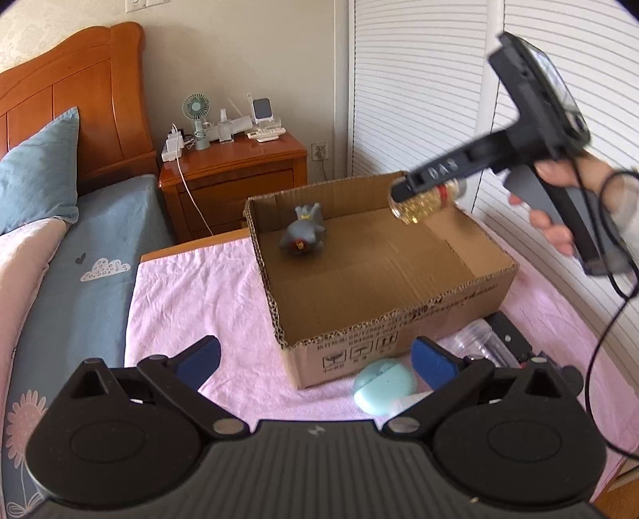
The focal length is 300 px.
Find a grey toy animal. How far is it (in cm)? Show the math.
Position in the image: (305, 231)
Endpoints: (284, 233), (323, 226)
Apparent size = sqrt((323 - 284)**2 + (233 - 226)**2) = 40 px
Real size ~ 4.9 cm
Depth = focal length * real size / apparent size = 300 * 4.9 / 40 = 36.8 cm
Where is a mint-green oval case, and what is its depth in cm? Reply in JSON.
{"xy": [383, 383], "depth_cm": 23.9}
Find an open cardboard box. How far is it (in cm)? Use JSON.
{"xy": [399, 323], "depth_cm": 23.3}
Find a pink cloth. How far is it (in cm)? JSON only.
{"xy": [191, 303], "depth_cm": 34.3}
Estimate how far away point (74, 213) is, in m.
0.652
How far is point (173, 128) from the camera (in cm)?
88.1
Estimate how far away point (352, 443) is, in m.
0.054
